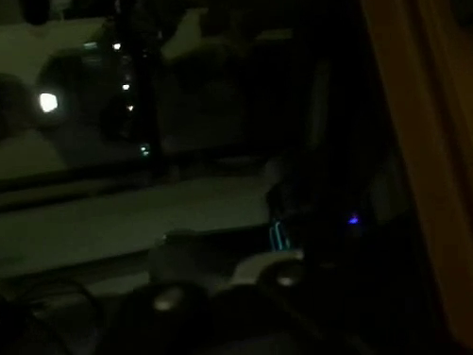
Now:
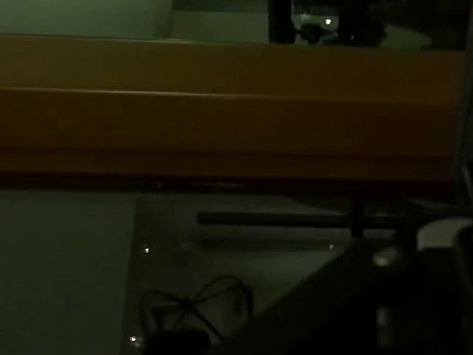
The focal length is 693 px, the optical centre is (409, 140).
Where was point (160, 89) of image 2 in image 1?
out of view
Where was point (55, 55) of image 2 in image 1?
out of view
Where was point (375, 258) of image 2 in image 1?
on the gripper
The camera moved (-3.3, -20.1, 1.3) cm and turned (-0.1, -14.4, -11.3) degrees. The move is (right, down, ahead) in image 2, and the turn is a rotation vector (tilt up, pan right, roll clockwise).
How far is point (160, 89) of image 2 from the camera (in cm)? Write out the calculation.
Same point in image 1: out of view, so can't triangulate
Depth ≈ 31.0 cm
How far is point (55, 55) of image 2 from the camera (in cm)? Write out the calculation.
Same point in image 1: out of view, so can't triangulate
Depth ≈ 30.9 cm
